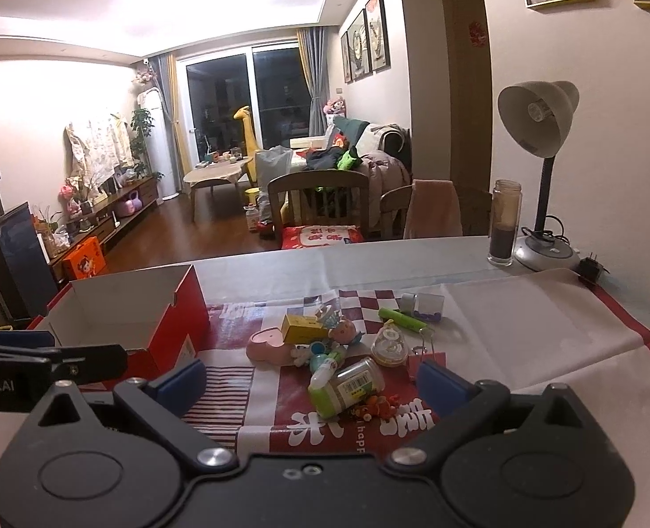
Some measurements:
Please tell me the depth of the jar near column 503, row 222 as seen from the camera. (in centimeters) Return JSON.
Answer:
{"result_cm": 61.3}
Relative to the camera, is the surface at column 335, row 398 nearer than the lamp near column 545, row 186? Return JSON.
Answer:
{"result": true}
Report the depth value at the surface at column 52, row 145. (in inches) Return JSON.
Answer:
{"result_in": 87.5}
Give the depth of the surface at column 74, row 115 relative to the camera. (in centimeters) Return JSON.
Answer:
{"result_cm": 250.2}
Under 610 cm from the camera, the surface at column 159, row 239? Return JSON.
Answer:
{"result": true}
